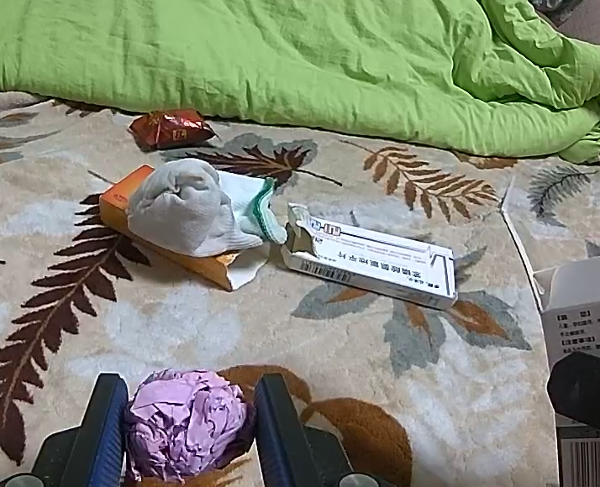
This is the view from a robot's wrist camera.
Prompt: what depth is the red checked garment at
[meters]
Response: I don't see a red checked garment.

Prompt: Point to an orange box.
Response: (204, 266)

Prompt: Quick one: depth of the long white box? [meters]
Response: Roughly 0.337m from the viewpoint.

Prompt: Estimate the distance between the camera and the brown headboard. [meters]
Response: I can't find the brown headboard in this picture.

